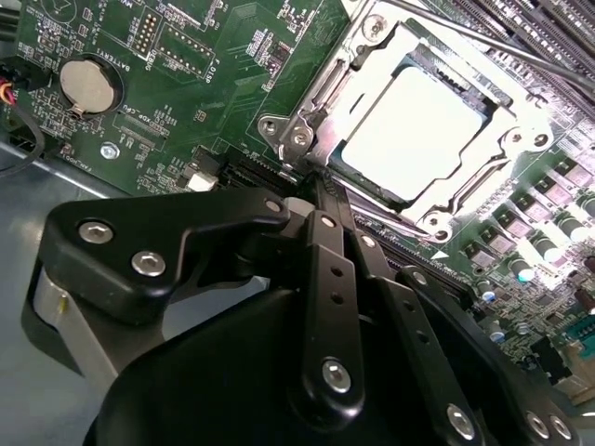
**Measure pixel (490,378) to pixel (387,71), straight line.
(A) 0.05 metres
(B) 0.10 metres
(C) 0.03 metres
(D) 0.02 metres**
(B) 0.10 metres

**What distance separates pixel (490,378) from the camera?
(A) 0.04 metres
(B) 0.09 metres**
(B) 0.09 metres

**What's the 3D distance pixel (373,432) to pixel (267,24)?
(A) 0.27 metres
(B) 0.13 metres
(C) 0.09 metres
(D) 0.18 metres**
(B) 0.13 metres

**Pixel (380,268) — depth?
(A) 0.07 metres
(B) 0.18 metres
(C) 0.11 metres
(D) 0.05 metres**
(C) 0.11 metres

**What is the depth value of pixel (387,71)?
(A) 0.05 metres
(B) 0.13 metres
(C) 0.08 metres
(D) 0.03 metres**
(B) 0.13 metres

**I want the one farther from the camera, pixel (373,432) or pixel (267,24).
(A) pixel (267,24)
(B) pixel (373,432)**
(A) pixel (267,24)

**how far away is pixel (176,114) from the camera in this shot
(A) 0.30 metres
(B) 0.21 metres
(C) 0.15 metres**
(C) 0.15 metres

